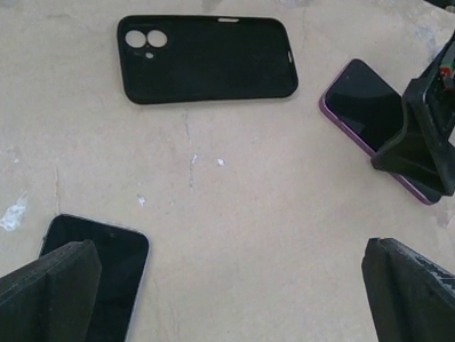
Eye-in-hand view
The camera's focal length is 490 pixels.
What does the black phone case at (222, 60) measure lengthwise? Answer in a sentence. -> Judging from the image, the black phone case at (222, 60) is about 6.0 in long.
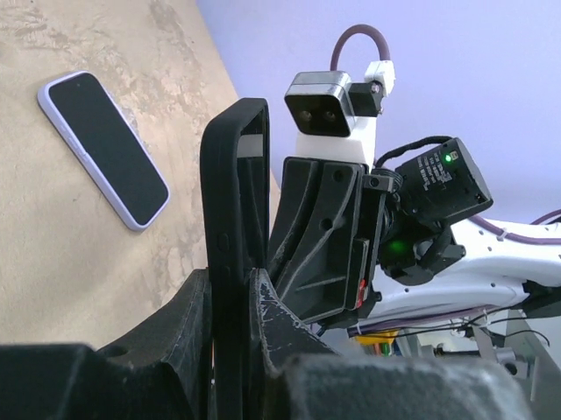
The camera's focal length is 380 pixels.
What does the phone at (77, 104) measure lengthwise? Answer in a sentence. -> Judging from the image, the phone at (77, 104) is about 5.9 in long.
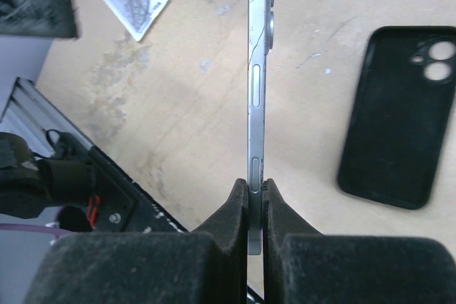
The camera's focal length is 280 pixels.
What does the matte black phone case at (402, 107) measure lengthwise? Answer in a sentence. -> Judging from the image, the matte black phone case at (402, 107) is about 6.0 in long.
